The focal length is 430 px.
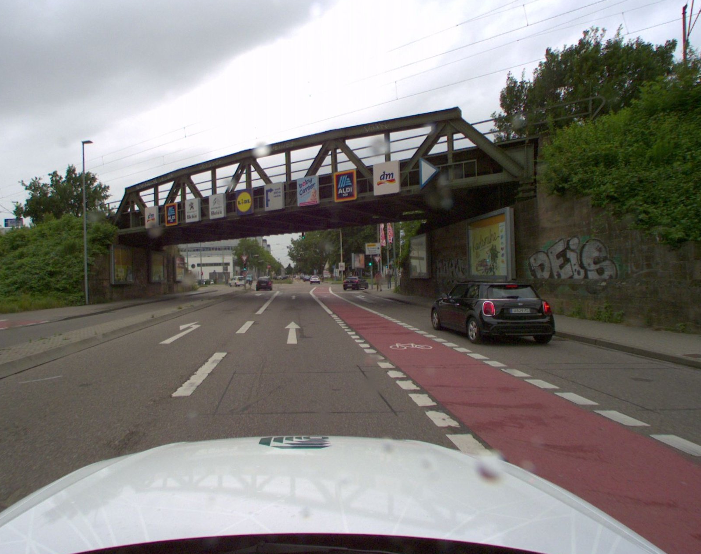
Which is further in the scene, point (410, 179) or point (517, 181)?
point (410, 179)

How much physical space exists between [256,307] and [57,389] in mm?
15744

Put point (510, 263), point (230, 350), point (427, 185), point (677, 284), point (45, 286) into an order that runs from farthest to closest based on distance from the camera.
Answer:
point (45, 286) > point (427, 185) > point (510, 263) > point (677, 284) > point (230, 350)

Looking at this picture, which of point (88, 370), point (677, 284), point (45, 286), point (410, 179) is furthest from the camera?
point (45, 286)

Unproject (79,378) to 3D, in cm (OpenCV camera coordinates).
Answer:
(-419, 154, 603)

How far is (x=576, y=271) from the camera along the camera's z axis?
47.1ft

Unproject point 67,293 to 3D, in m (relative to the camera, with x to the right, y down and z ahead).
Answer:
(-17.36, 1.00, 23.72)

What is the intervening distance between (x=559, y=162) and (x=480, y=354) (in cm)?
950

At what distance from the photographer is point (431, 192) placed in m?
19.6

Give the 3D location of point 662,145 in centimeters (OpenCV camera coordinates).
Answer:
(840, -359, 1319)

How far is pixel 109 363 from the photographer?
7.06 m

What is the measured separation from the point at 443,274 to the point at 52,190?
245 ft

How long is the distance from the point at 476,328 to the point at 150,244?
111 ft

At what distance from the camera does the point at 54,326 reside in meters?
14.3

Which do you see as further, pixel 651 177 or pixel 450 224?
pixel 450 224

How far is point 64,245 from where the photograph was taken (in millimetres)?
25630

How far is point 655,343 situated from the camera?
372 inches

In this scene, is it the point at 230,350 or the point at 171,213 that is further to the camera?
the point at 171,213

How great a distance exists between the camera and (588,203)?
13.6 metres

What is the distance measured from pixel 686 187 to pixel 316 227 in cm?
2261

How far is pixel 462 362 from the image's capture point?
791 cm

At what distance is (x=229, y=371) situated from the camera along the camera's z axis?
267 inches

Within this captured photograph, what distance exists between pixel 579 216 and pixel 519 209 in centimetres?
343
